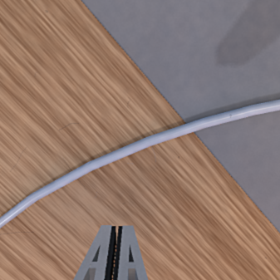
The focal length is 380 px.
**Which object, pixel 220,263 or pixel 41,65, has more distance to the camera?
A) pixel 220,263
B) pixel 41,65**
A

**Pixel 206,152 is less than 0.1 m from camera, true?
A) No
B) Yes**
A

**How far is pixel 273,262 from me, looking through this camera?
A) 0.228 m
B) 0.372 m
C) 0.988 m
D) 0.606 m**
A

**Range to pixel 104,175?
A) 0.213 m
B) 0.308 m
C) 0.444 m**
A

